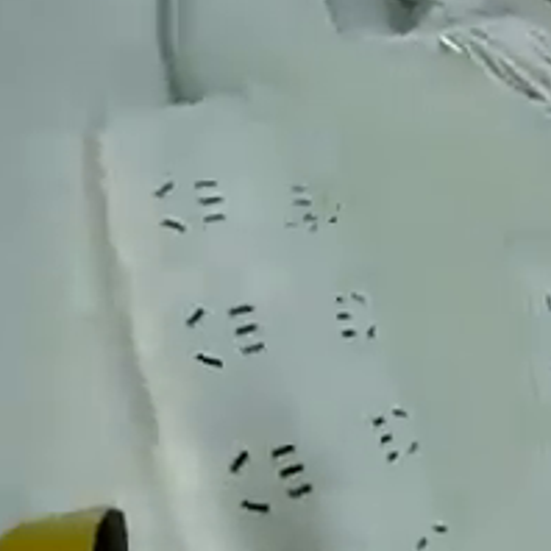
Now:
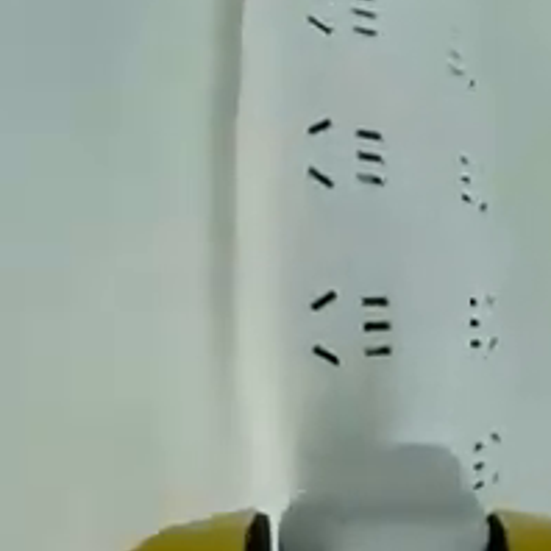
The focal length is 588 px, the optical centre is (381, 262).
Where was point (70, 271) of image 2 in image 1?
[28, 490]
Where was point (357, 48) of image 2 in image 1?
[212, 236]
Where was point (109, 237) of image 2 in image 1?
[51, 455]
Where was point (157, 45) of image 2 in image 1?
[45, 281]
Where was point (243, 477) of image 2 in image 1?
out of view
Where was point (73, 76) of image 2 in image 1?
out of view
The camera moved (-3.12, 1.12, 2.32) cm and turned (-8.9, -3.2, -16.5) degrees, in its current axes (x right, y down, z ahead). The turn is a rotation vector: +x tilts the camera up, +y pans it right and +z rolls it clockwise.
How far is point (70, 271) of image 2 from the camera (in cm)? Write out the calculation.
In image 1: (28, 490)
Lens distortion: too large to triangulate
Depth ≈ 13.2 cm
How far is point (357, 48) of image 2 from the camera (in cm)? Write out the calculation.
In image 1: (212, 236)
Lens distortion: too large to triangulate
Depth ≈ 17.2 cm
